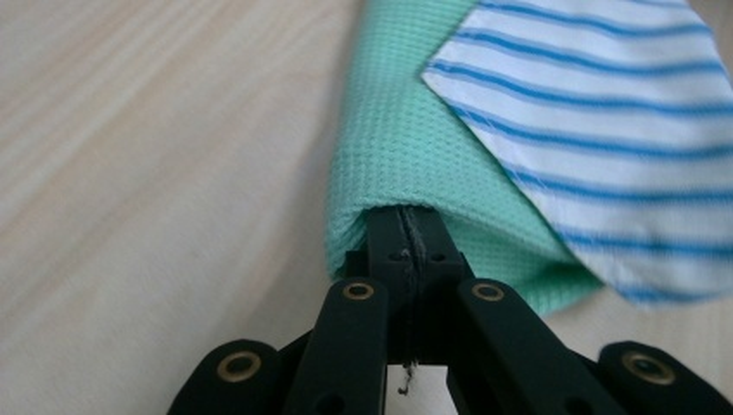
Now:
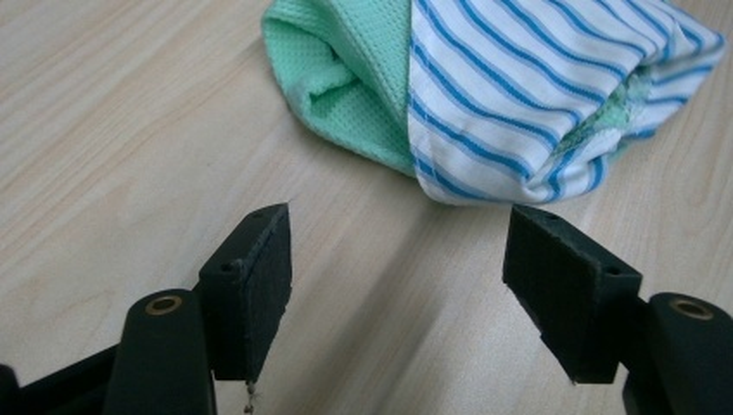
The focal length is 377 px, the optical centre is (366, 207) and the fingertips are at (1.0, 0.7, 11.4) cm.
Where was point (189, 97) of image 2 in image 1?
[165, 167]
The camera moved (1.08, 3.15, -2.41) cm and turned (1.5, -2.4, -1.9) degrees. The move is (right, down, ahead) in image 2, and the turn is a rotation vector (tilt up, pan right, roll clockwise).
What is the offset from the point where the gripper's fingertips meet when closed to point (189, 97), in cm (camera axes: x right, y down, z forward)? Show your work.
In image 1: (165, 167)
Lens distortion: small
Corrected for the turn = (165, 167) rotated by (-1.5, 2.4, 1.9) degrees = (187, 171)
Disparity in y = 171 - 97 = 74 px
Pixels from centre = 171 - 207 = -36 px
Depth = (focal length * move down - pixels from centre * move ahead) / disparity = (377 * 3.15 - (-36) * (-2.41)) / 74 = (1187.55 - 86.76) / 74 = 1100.79 / 74 = 14.9 cm
Right of the camera = (x - centre x) * depth / focal length = (189 - 366) * 14.9 / 377 = -7.0 cm
Down from the camera = (y - centre y) * depth / focal length = (97 - 207) * 14.9 / 377 = -4.3 cm
Offset = (right, down, depth) - fingertips = (-7.0, -4.3, 14.9) - (1.0, 0.7, 11.4) = (-8.0, -5.0, 3.5) cm
Would closing now pinch that exact spot? no
